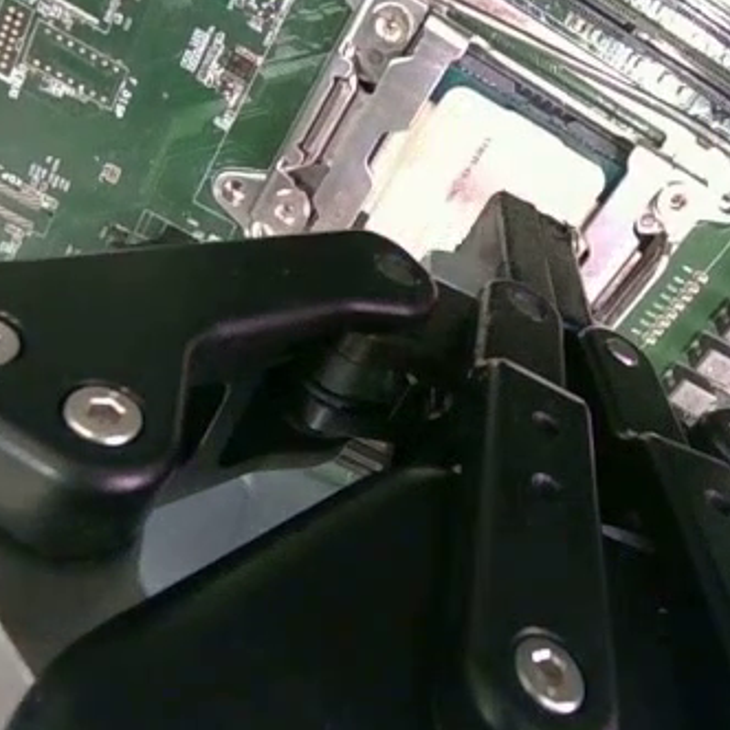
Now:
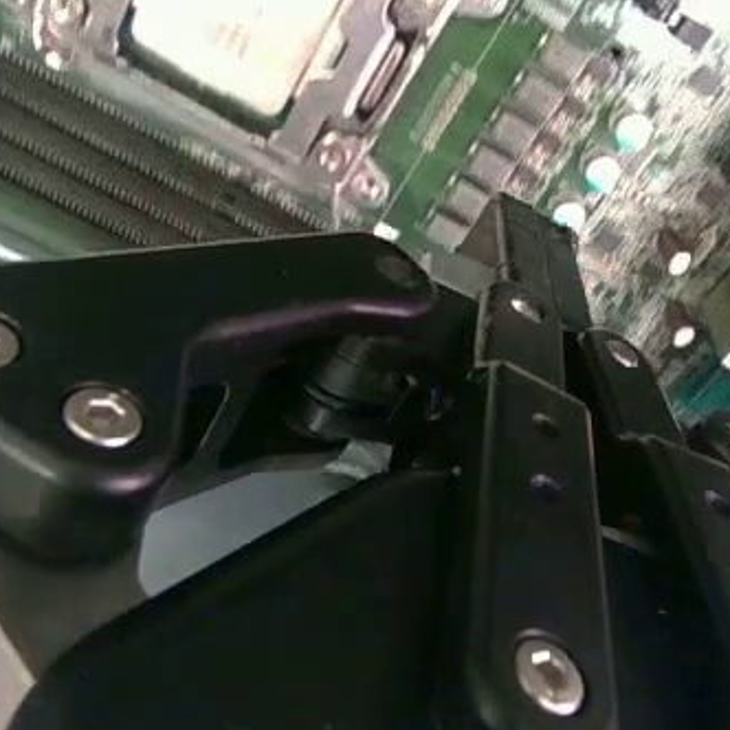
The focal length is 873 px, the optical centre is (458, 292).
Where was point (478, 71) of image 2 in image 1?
[710, 272]
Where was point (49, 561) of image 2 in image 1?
on the gripper
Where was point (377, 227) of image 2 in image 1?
hidden
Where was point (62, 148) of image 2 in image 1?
hidden
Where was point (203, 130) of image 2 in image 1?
hidden
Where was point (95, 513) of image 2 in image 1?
on the gripper
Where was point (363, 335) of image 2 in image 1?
on the gripper
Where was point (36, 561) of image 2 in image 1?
on the gripper
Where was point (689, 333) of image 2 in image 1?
out of view
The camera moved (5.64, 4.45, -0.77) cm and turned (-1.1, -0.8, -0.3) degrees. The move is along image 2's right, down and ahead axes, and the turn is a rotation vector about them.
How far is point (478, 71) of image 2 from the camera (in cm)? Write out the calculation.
In image 1: (710, 272)
Lens distortion: small
Corrected for the turn = (710, 272) rotated by (1.1, 0.8, 0.3) degrees = (724, 256)
Disparity in x = 724 - 478 = 246 px
Pixels from centre = 724 - 458 = 266 px
Depth = (focal length * move right - pixels from centre * move ahead) / disparity = (873 * 5.64 - 266 * (-0.77)) / 246 = (4923.72 - (-204.82)) / 246 = 5128.54 / 246 = 20.8 cm
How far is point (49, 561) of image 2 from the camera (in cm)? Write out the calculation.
In image 1: it moves with the camera, so can't triangulate
Depth by eye ≈ 6.8 cm
